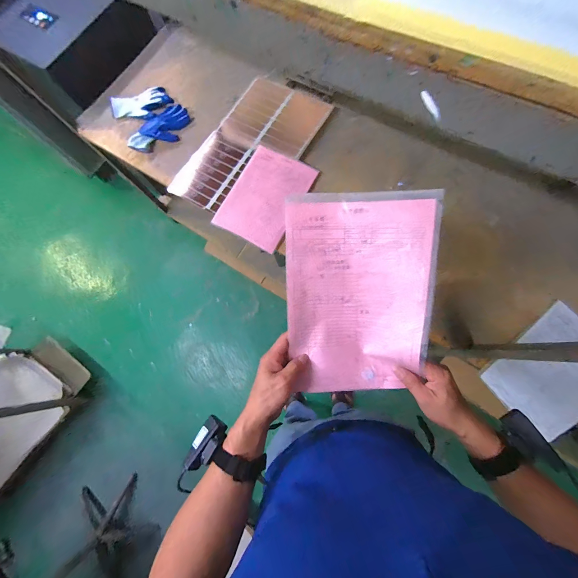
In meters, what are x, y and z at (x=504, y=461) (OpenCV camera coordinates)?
(0.289, 0.232, 0.348)

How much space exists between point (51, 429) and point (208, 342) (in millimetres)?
837

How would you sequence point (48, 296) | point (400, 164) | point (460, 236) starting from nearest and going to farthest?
1. point (460, 236)
2. point (400, 164)
3. point (48, 296)

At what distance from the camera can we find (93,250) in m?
1.742

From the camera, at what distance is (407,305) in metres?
0.379

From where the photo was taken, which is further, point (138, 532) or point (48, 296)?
point (48, 296)

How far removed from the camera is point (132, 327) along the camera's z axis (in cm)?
154.9

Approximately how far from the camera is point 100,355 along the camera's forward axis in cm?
146.3

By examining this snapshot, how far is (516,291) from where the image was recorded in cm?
66.2

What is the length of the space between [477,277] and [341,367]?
53.0 centimetres

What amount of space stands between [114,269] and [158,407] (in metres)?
0.915

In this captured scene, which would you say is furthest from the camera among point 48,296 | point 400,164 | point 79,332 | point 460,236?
point 48,296

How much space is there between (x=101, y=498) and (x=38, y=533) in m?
0.242

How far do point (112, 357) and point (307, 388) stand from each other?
1.498 m

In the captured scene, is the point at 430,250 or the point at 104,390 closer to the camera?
the point at 430,250

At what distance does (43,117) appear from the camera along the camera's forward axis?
128.2 cm

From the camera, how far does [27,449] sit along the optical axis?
123.2 centimetres

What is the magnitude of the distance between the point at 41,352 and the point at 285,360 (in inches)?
67.92

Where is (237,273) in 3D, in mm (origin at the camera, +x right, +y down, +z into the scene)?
(-306, -93, 1548)

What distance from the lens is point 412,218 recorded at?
1.194 ft

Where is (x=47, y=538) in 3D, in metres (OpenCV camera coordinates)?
(-1.094, 1.128, 1.170)

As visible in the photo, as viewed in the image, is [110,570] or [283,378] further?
[110,570]

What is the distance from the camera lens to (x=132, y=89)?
100.9 cm
